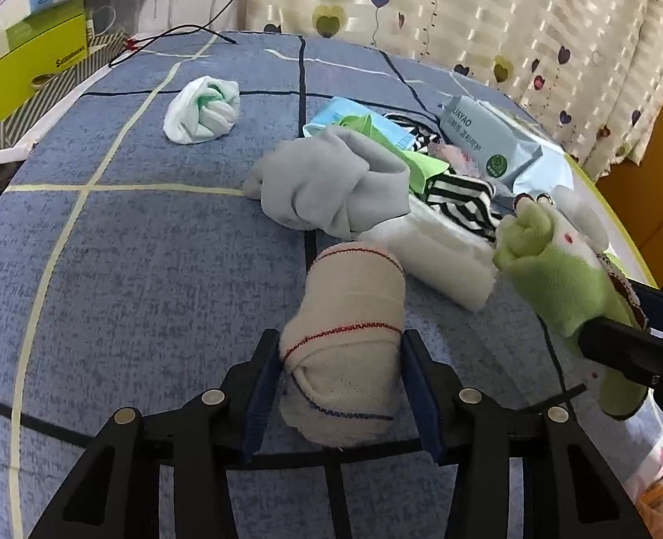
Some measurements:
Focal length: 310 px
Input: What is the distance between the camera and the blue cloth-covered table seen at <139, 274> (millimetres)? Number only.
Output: 144
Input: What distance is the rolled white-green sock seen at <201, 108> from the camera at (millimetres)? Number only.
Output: 191
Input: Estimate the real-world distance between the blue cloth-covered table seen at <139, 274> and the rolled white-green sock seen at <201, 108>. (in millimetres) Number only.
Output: 131
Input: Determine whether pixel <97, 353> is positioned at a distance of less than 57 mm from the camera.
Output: Nope.
